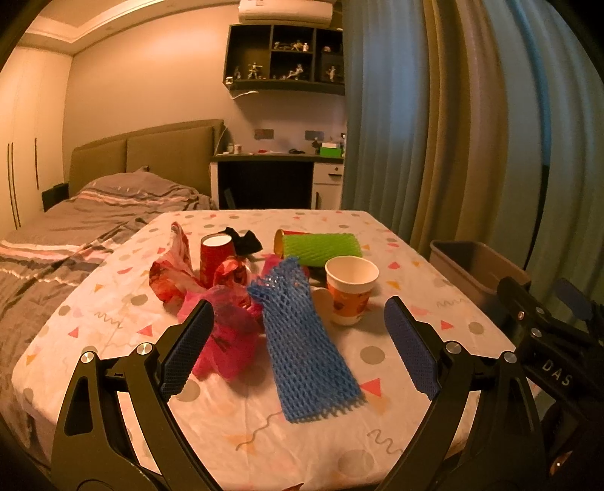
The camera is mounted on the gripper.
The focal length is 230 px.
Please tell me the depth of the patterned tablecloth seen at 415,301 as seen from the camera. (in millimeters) ~351 mm
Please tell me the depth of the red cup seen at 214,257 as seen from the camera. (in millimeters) ~336 mm
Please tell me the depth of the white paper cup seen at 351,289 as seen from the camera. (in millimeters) ~273 mm
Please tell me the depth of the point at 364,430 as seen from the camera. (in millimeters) ~159 mm
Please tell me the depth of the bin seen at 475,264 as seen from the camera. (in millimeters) ~527 mm
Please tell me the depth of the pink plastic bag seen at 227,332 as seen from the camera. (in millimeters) ~209 mm
